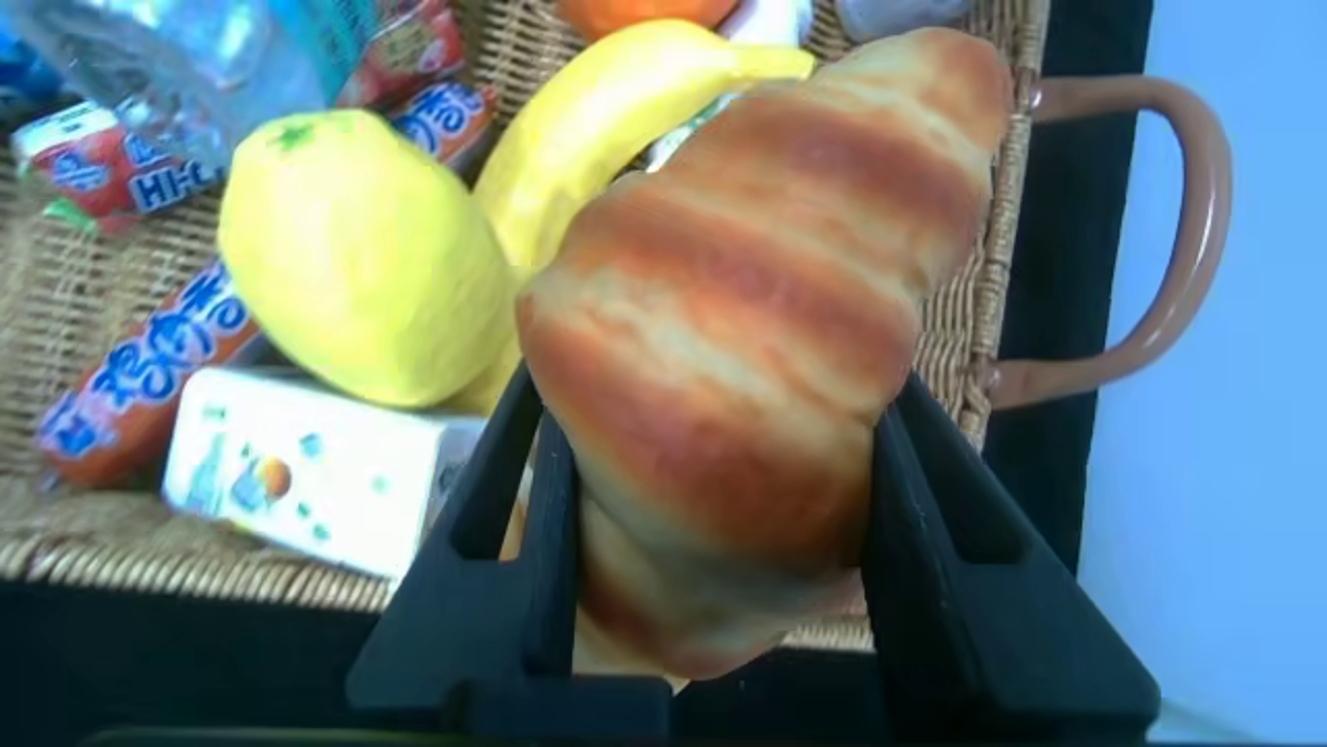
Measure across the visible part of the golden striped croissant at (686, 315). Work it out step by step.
Actual size ≈ 5.3 cm
Opposite edges: (552, 266), (896, 393)
Size in the image = √((896 - 552)² + (393 - 266)²) = 367 px
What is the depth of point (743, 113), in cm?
10.0
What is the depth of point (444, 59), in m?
0.228
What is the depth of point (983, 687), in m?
0.064
